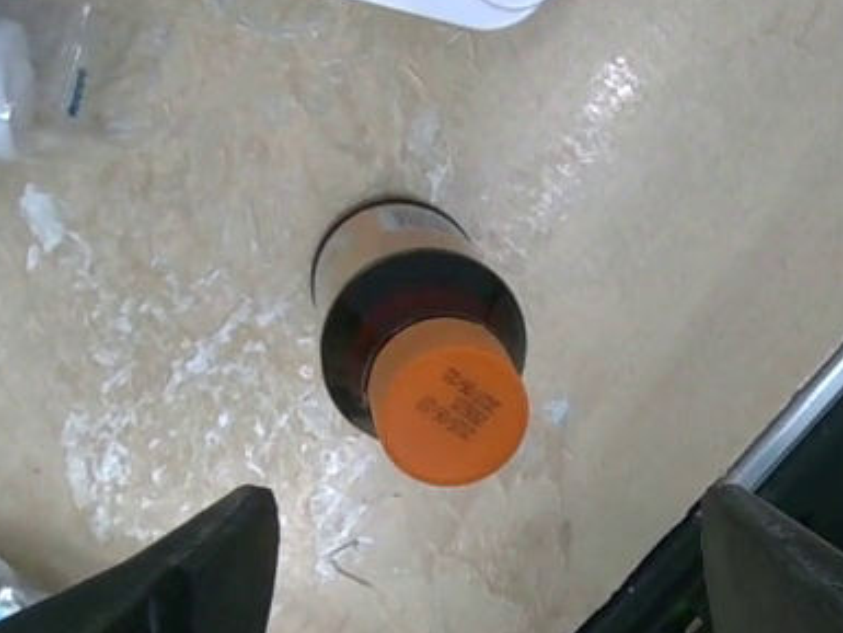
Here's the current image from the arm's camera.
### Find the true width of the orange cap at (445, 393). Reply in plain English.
Maybe 28 millimeters.

